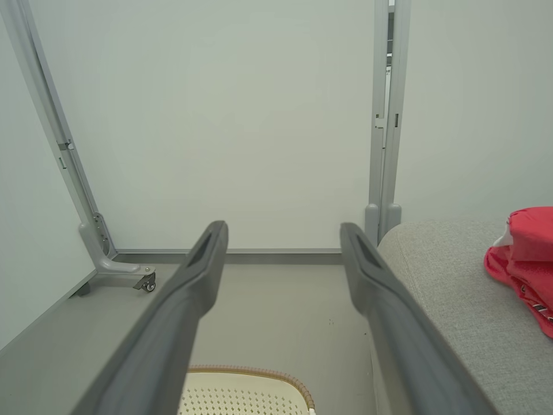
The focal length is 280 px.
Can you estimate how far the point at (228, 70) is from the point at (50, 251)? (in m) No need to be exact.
0.73 m

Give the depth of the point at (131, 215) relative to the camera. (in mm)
1017 mm

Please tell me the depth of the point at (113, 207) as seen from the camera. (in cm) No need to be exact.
101 cm

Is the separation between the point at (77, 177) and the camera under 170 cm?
yes

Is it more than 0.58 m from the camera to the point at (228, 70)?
yes

